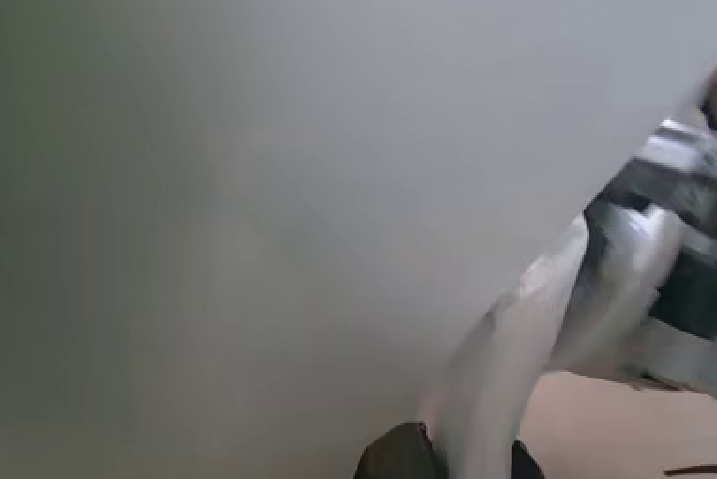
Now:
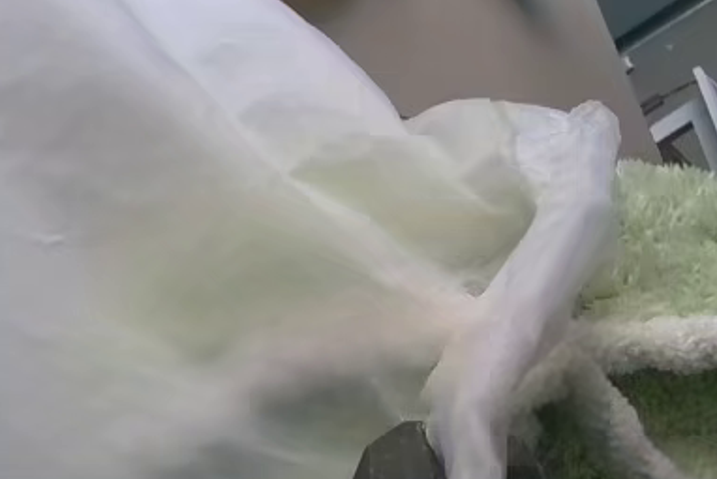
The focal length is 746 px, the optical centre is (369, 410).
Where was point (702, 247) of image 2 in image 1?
out of view
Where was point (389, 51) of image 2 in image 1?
out of view
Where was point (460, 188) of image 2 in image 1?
out of view
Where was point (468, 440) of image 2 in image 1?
moved
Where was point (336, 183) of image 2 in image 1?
out of view
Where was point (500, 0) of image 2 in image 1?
out of view
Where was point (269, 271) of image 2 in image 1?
out of view
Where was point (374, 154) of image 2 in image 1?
out of view
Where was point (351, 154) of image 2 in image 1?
out of view
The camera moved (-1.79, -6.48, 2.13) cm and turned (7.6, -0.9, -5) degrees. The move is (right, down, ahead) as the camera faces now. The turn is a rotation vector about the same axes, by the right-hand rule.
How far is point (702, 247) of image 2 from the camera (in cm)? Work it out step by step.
Match in image 1: out of view, so can't triangulate
Depth ≈ 9.7 cm
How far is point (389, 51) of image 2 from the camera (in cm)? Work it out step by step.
Match in image 1: out of view, so can't triangulate
Depth ≈ 30.1 cm
